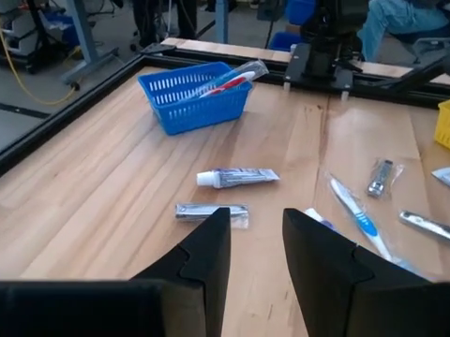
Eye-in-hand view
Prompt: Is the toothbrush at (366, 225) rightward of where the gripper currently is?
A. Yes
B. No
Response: A.

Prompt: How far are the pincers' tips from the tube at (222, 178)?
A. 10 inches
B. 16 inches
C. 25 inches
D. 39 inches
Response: A.

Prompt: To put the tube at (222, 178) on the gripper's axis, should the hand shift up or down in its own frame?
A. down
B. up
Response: A.

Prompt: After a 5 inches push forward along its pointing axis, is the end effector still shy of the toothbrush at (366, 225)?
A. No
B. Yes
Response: B.

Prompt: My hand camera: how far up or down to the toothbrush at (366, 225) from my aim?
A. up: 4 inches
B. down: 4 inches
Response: B.

